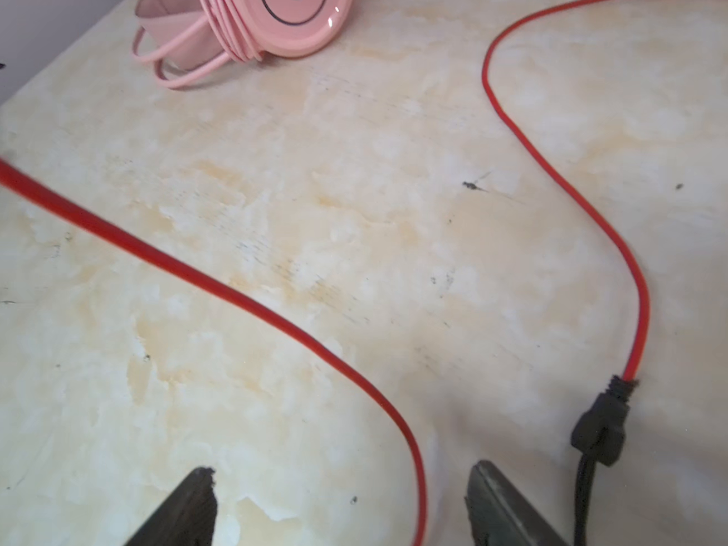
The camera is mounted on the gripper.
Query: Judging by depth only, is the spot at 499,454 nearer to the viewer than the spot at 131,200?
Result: Yes
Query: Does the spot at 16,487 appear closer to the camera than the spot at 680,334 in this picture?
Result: No
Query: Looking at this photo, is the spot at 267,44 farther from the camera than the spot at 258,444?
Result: Yes
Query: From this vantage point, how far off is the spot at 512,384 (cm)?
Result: 16.4
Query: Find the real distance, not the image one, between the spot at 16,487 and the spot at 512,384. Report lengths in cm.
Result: 26.0
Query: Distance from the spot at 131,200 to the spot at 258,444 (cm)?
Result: 21.0
